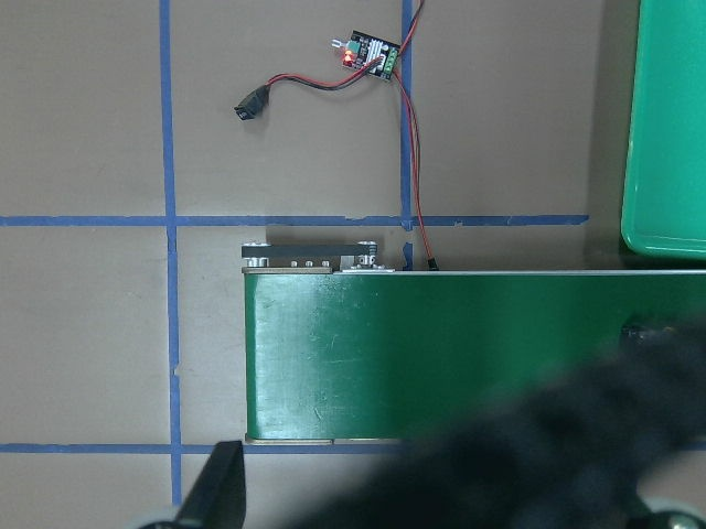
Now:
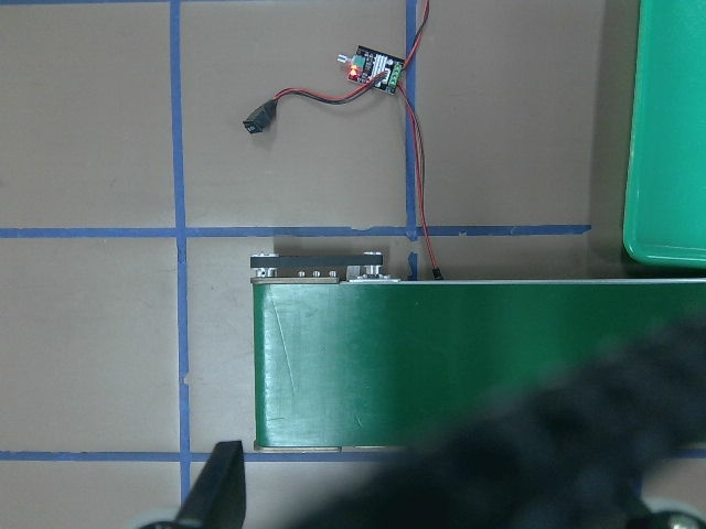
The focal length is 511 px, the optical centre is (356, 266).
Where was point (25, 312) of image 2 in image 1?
[12, 302]
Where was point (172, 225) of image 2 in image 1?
[162, 213]
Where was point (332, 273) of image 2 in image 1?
[325, 263]
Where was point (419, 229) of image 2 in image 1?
[414, 219]
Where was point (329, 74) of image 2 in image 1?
[323, 59]
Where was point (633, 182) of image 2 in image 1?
[632, 172]
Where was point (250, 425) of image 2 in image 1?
[242, 417]
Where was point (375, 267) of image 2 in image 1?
[369, 257]
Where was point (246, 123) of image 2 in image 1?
[238, 110]
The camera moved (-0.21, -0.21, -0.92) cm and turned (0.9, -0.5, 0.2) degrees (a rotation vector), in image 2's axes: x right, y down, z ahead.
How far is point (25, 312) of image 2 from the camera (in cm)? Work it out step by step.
Same point in image 1: (12, 302)
Lens distortion: small
With the camera's turn undone = (12, 302) rotated by (-0.9, 0.5, -0.2) degrees = (18, 311)
Disparity in x = 18 - 25 = -7 px, too small to triangulate
Depth by eye ~ 53.6 cm
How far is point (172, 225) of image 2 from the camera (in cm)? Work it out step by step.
Same point in image 1: (162, 213)
Lens distortion: small
With the camera's turn undone = (162, 213) rotated by (-0.9, 0.5, -0.2) degrees = (167, 222)
Disparity in x = 167 - 172 = -5 px, too small to triangulate
Depth by eye ~ 53.0 cm
